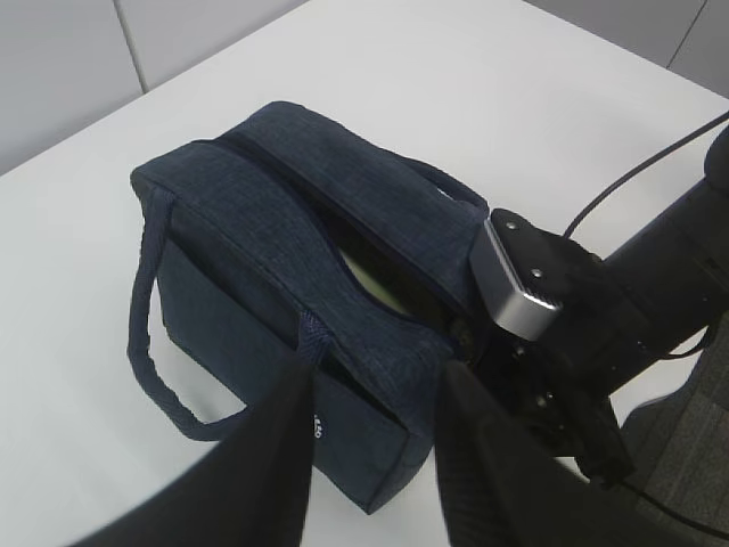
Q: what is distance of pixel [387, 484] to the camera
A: 313 mm from the camera.
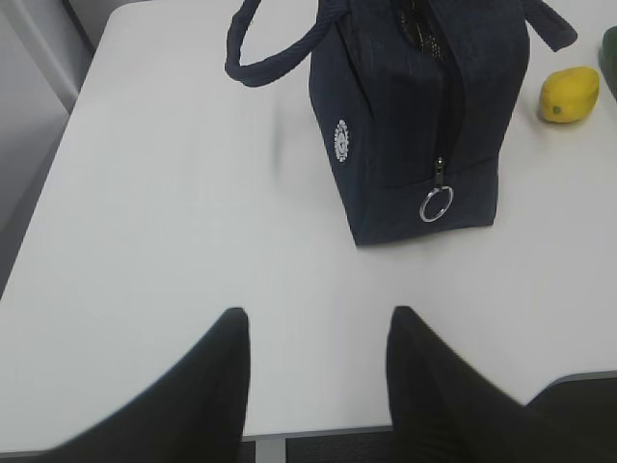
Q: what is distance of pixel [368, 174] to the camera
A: 279 mm from the camera.
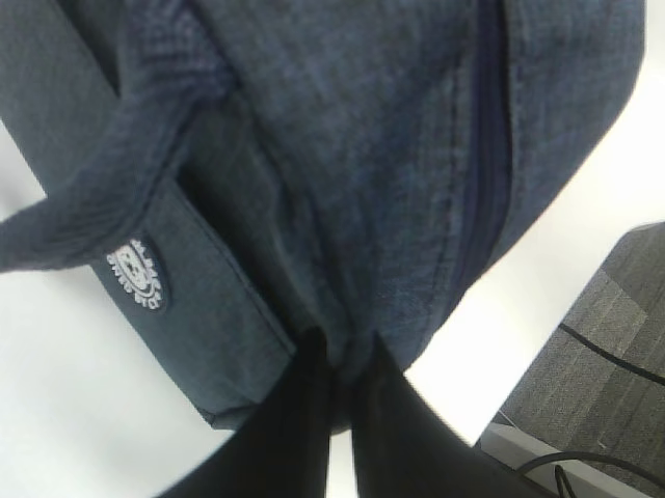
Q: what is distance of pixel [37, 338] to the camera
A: 212 mm from the camera.
